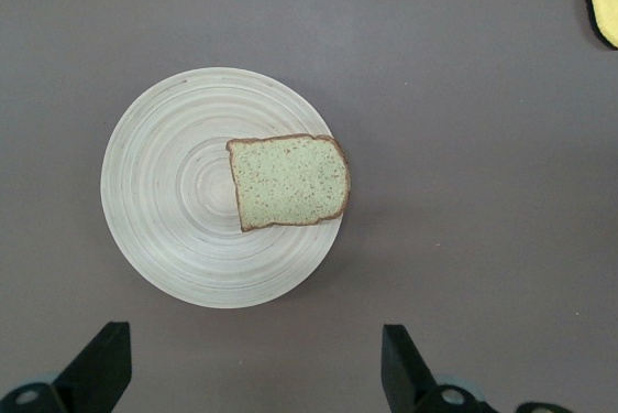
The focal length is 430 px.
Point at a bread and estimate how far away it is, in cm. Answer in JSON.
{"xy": [289, 177], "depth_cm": 50.9}
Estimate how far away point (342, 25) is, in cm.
52.5
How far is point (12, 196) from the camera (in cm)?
56.7
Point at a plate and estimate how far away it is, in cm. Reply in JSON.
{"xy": [167, 188], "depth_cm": 54.8}
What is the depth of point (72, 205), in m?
0.567
